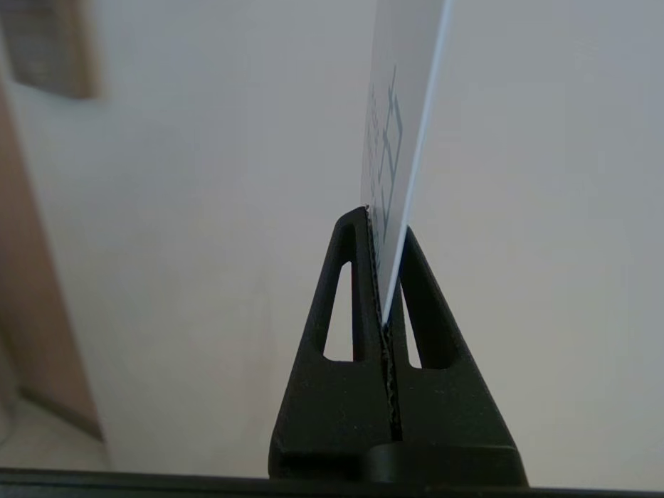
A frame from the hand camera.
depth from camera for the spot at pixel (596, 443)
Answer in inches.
16.4 inches
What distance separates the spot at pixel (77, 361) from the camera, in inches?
33.8 inches
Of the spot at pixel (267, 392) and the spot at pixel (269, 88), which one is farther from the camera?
the spot at pixel (267, 392)
